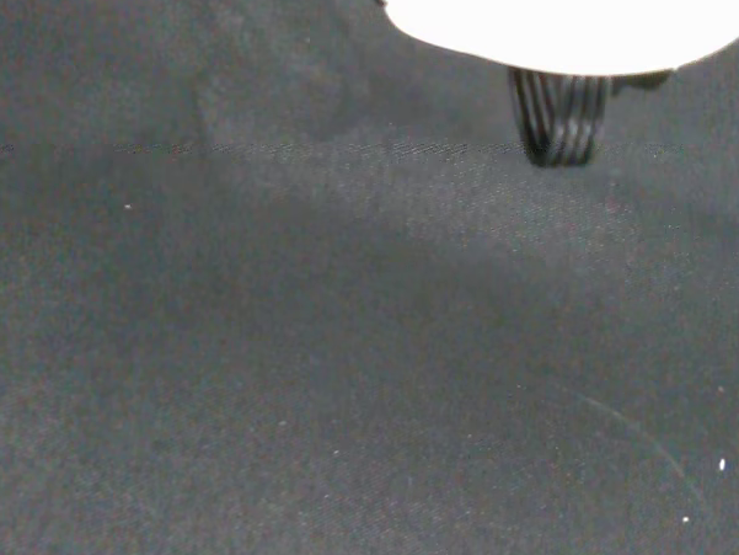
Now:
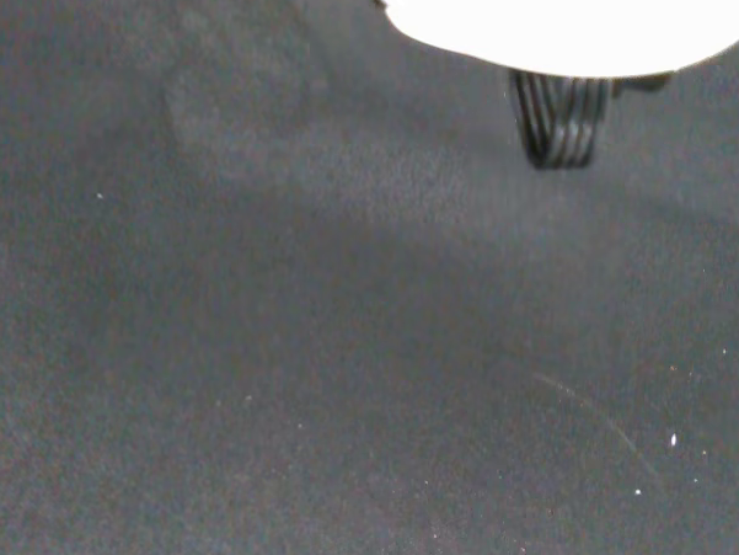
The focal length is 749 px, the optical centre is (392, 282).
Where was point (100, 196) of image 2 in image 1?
[128, 207]
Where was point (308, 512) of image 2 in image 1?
[345, 544]
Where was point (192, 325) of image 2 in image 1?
[224, 345]
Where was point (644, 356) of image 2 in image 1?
[693, 376]
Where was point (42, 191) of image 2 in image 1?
[66, 201]
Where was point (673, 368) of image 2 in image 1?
[721, 389]
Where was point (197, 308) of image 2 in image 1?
[230, 326]
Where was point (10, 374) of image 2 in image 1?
[31, 399]
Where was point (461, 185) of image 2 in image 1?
[505, 195]
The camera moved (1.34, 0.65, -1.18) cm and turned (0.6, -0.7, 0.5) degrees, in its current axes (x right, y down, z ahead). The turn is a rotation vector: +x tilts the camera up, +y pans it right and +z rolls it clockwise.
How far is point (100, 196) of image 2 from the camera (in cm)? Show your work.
In image 1: (128, 207)
Lens distortion: small
Without the rotation = (128, 207) rotated by (-0.6, 0.7, -0.5) degrees = (138, 217)
Disparity in x = 138 - 100 = 38 px
Pixels from centre = 138 - 392 = -254 px
Depth = (focal length × move right - pixels from centre × move ahead) / disparity = (749 × 1.34 - (-254) × (-1.18)) / 38 = (1003.66 - 299.72) / 38 = 703.94 / 38 = 18.5 cm
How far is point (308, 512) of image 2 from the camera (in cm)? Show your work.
In image 1: (345, 544)
Lens distortion: small
Without the rotation = (345, 544) rotated by (-0.6, 0.7, -0.5) degrees = (356, 553)
Disparity in x = 356 - 308 = 48 px
Pixels from centre = 356 - 392 = -36 px
Depth = (focal length × move right - pixels from centre × move ahead) / disparity = (749 × 1.34 - (-36) × (-1.18)) / 48 = (1003.66 - 42.48) / 48 = 961.18 / 48 = 20.0 cm
